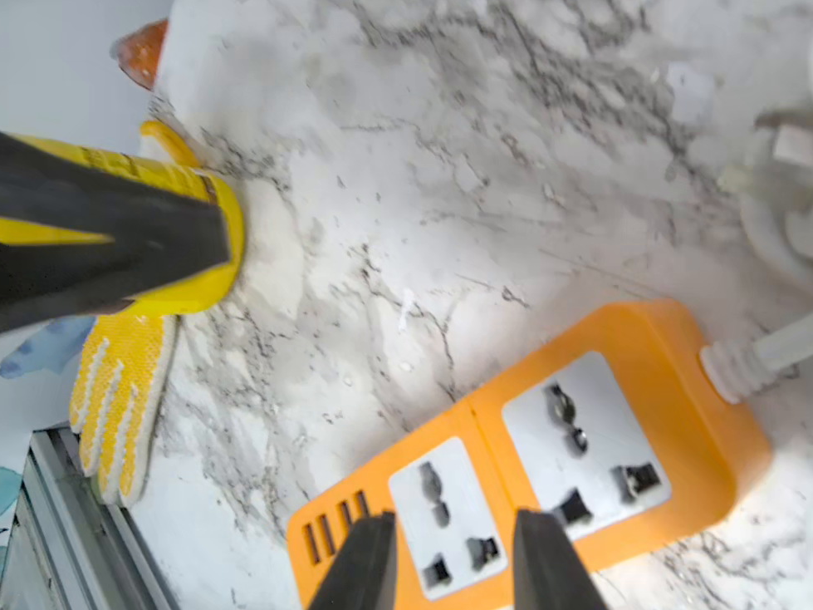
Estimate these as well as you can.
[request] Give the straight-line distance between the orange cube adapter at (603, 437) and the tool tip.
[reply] ~55 mm
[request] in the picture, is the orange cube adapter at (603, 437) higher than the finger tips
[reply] yes
